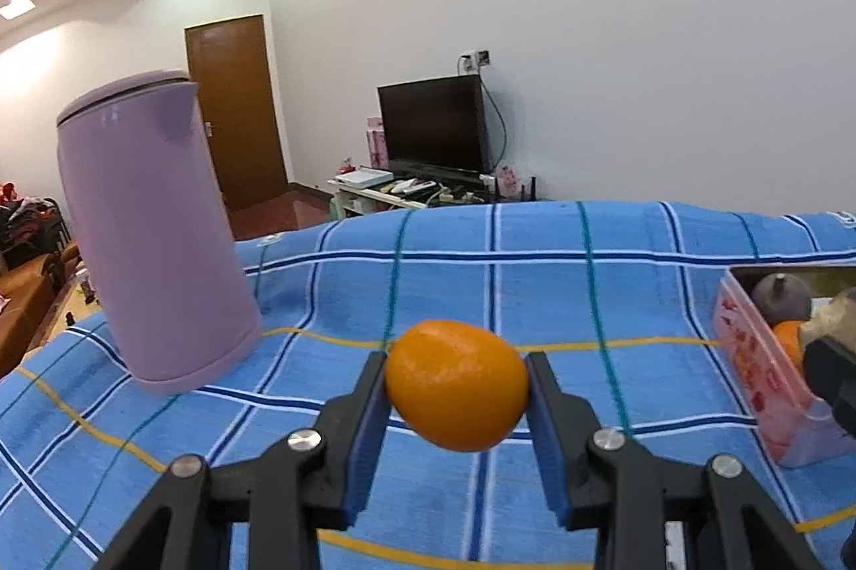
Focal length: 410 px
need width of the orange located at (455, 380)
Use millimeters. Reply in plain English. Width-wise, the orange located at (455, 380) comes in at 38 mm.
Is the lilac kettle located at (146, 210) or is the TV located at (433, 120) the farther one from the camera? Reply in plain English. Of the lilac kettle located at (146, 210) and the TV located at (433, 120), the more remote from the camera is the TV.
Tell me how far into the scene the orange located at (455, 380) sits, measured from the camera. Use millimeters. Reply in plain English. The camera is separated from the orange located at (455, 380) by 94 mm.
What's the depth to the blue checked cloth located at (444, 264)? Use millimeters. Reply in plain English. Seen from the camera, the blue checked cloth located at (444, 264) lies at a depth of 330 mm.
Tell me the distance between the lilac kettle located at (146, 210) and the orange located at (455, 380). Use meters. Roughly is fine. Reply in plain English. The lilac kettle located at (146, 210) and the orange located at (455, 380) sit about 0.24 m from each other.
